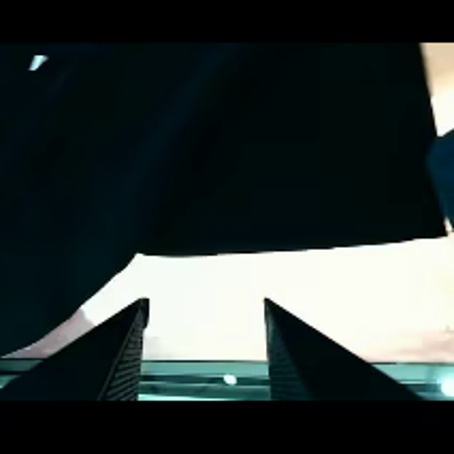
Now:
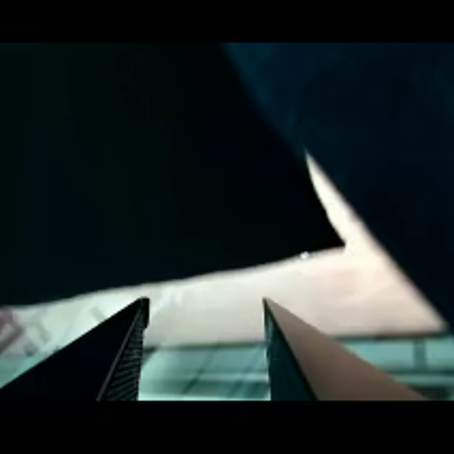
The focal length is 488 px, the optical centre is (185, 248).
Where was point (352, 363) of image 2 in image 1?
on the gripper
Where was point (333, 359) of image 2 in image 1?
on the gripper
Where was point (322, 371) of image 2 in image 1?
on the gripper
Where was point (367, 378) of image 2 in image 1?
on the gripper
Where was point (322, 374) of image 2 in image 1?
on the gripper
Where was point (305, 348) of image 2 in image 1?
on the gripper
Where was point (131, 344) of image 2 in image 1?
on the gripper
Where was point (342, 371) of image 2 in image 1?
on the gripper
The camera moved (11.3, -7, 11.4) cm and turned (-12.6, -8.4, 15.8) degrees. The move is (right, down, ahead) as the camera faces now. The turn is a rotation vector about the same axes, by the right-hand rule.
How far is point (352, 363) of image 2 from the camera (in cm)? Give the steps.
Same point in image 1: it moves with the camera, so can't triangulate
Estimated depth ~ 11.6 cm
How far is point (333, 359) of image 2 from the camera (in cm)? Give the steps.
Same point in image 1: it moves with the camera, so can't triangulate
Estimated depth ~ 11.8 cm
